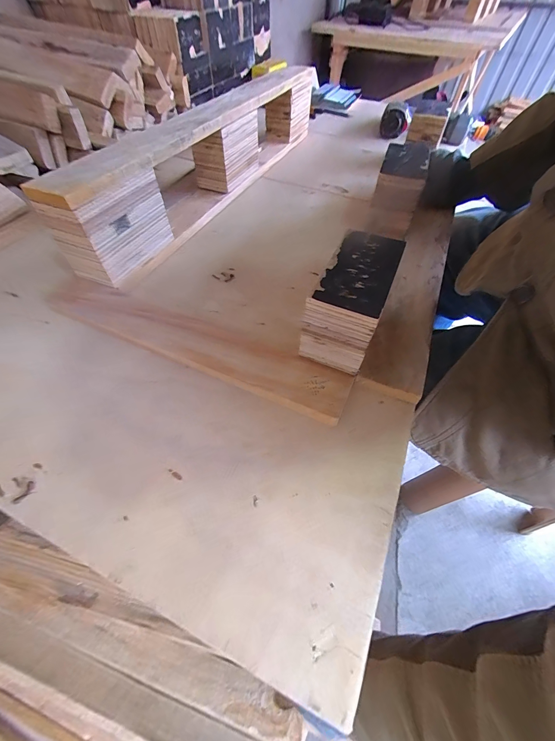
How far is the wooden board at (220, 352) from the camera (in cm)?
30.7
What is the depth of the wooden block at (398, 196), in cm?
42.9
